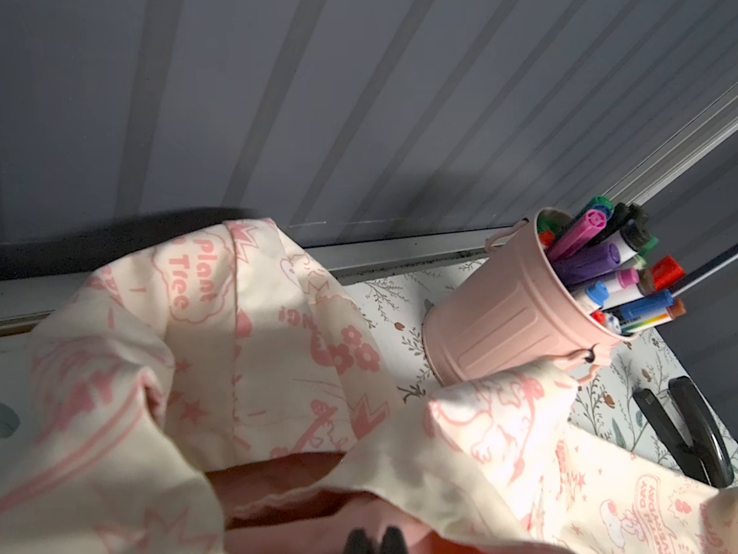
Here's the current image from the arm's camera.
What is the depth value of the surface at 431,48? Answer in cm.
24.5 centimetres
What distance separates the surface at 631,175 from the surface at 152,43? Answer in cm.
63.6 centimetres
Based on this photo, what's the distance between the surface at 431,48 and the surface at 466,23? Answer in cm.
2.1 centimetres
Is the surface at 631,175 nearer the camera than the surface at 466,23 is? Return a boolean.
false
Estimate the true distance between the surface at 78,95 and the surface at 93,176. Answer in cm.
4.3 centimetres
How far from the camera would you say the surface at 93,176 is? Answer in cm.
20.6 centimetres
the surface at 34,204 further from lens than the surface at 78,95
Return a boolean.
true
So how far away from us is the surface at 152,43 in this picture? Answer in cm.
17.1 centimetres
